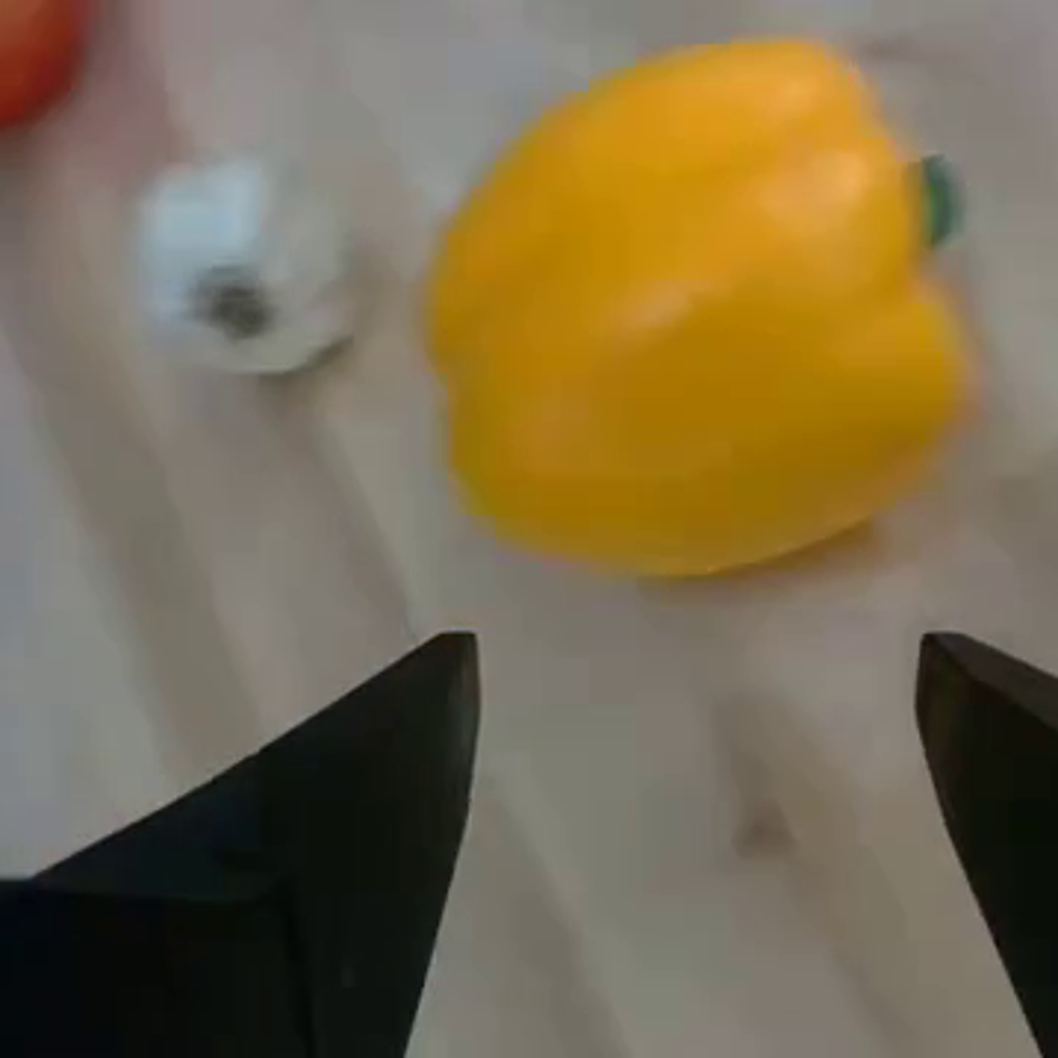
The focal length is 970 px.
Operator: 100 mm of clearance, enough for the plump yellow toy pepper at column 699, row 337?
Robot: yes
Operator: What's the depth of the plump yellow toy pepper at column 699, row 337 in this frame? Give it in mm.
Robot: 124 mm
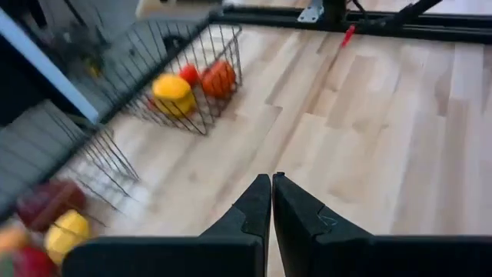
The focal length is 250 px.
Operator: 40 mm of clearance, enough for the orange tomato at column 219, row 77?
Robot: no
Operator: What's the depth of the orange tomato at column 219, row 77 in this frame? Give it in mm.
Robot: 503 mm
